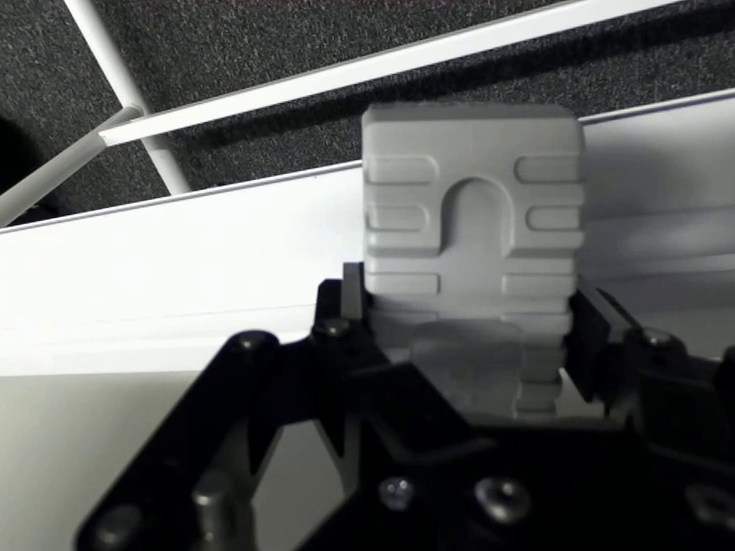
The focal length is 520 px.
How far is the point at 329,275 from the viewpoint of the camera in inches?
10.09

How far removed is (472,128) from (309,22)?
30.63 inches

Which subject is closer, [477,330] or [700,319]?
[477,330]

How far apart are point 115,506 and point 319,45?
0.86m

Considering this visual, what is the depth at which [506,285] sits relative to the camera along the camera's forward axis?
152 mm

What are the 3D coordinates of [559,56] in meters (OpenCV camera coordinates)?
(0.279, -0.322, 0.793)

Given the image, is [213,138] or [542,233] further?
[213,138]

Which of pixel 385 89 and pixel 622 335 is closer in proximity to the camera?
pixel 622 335

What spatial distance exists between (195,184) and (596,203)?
0.97 metres

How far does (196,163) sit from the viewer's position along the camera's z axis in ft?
3.38

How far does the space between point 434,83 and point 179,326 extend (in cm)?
68.2

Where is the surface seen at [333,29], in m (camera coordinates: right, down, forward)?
(-0.054, -0.387, 0.822)

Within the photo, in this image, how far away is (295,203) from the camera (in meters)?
0.24

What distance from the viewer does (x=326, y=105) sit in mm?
906

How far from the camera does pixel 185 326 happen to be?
0.30 m

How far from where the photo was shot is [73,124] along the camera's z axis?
1028 mm

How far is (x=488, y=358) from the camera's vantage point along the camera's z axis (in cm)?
15.7

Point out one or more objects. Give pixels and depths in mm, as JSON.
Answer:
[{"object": "eraser", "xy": [475, 244], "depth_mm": 150}]
